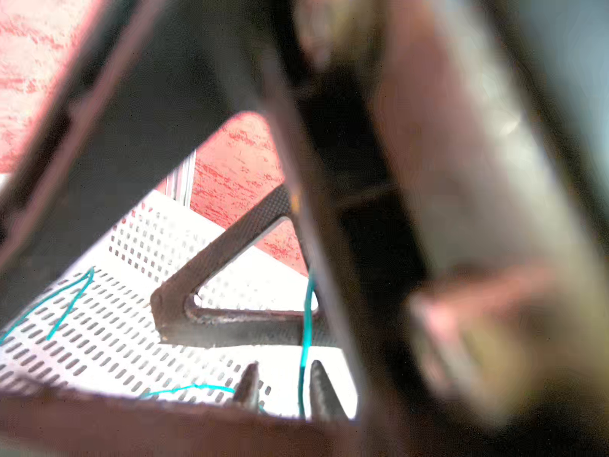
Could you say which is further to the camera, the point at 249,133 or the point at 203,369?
the point at 249,133

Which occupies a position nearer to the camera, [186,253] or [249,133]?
[186,253]

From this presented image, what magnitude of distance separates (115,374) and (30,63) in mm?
277

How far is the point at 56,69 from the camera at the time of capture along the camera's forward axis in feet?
0.772

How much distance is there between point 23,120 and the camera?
0.741ft

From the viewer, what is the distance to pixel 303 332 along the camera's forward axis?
94 millimetres

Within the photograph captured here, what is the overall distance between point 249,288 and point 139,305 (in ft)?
0.428

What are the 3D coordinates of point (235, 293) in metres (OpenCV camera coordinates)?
(-0.076, 0.066, 0.274)

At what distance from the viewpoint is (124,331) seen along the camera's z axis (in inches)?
9.85

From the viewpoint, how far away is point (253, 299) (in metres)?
0.271

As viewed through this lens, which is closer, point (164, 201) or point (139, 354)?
point (139, 354)

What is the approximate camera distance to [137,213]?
0.286 m

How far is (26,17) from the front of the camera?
0.661 feet

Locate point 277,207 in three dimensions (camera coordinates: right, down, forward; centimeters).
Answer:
(-1.1, -0.8, 10.0)

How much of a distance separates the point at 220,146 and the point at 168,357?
1.084 feet

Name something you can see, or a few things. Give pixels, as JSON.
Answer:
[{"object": "blue-green cable", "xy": [306, 328]}]

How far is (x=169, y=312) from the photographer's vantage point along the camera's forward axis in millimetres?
92

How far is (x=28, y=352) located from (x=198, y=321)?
0.793 ft
